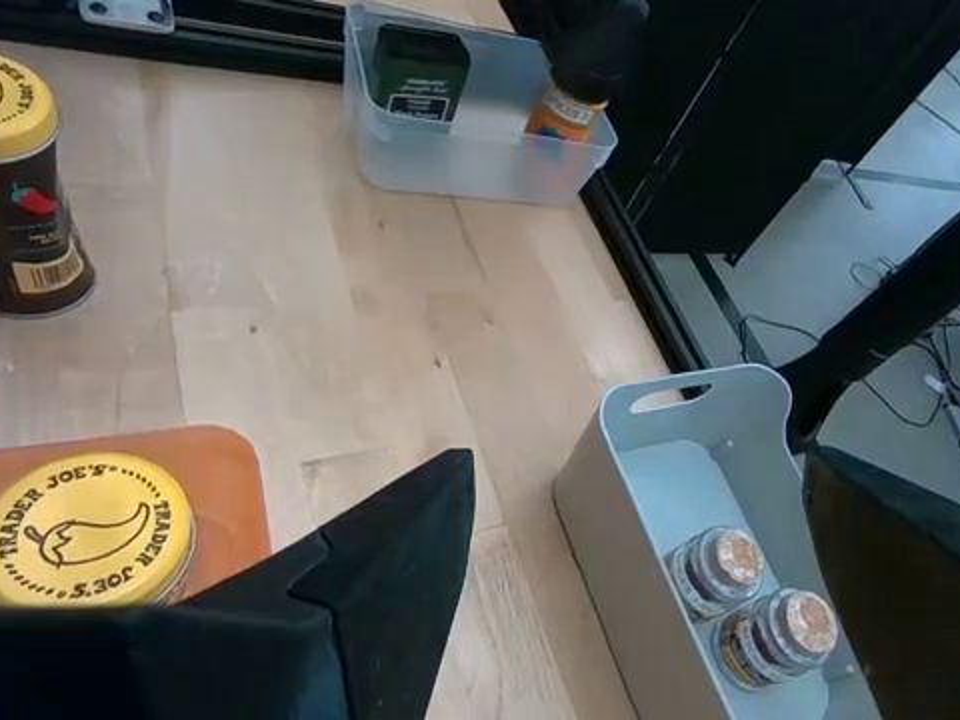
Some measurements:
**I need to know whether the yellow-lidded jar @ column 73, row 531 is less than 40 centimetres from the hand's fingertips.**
Yes

